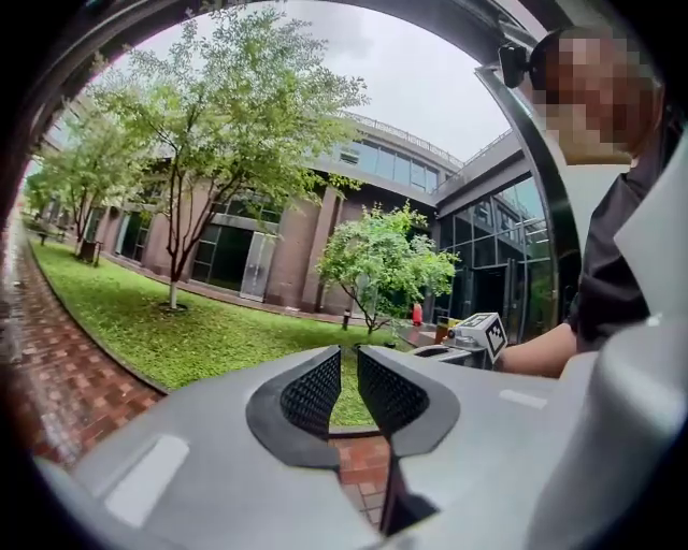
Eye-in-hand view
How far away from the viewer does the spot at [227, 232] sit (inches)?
Roughly 215.9 in.

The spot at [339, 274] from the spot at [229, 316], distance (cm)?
Roughly 261.7 cm.

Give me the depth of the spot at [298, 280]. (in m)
Roughly 5.879 m.

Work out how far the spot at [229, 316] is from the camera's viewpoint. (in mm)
Roughly 3040 mm.

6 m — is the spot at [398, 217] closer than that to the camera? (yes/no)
Yes.

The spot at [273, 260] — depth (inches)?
Roughly 226.1 in.

